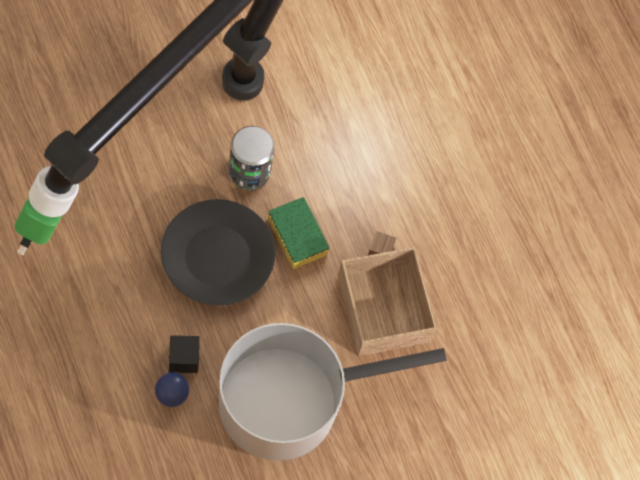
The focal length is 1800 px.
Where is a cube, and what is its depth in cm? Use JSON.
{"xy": [381, 243], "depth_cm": 305.9}
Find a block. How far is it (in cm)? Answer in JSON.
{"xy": [184, 354], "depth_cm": 294.1}
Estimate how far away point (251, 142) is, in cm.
302.9
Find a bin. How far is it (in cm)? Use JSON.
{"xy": [386, 301], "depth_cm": 305.7}
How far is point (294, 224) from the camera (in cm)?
306.2
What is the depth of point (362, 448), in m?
2.958
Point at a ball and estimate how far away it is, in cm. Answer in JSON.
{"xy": [172, 389], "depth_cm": 290.9}
